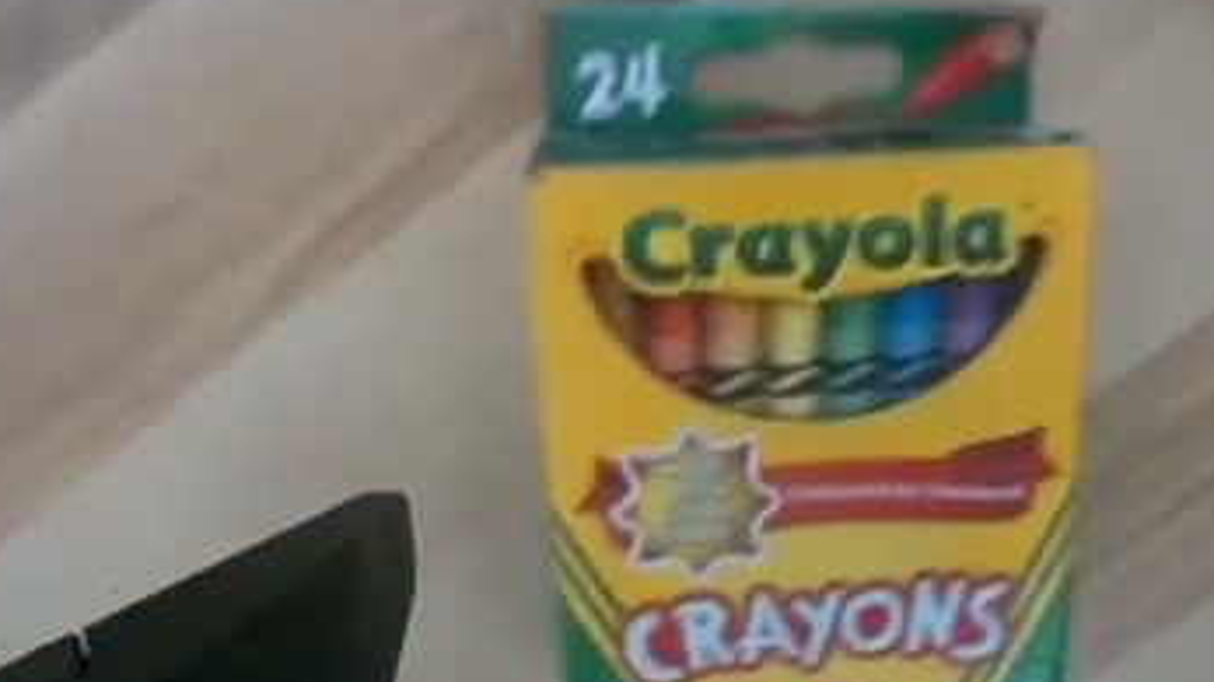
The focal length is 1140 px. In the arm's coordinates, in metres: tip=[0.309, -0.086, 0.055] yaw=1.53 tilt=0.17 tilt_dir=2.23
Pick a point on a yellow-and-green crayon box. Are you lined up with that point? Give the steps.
Yellow-and-green crayon box: at (809, 414)
Going straight down, the gripper lands at: (786, 425)
Gap right in the picture ≈ 0.003 m
Gap up in the picture ≈ 0.001 m
Picture right, in the arm's axes = (cos(yaw), sin(yaw)) = (cos(1.53), sin(1.53)) = (0.041, 0.999)
Picture up, in the arm's axes = (-sin(yaw), cos(yaw)) = (-0.999, 0.041)
Move = gap right × picture right + gap up × picture up = 0.003 × (0.041, 0.999) + 0.001 × (-0.999, 0.041) = (-0.001, 0.003) m
Target = tip + move = (0.309, -0.086) + (-0.001, 0.003) = (0.308, -0.083) m
Distance to move = √((-0.001)² + 0.003²) = 0.003 m
Lined up (within 0.02 m)? 0.003 < 0.02, so yes
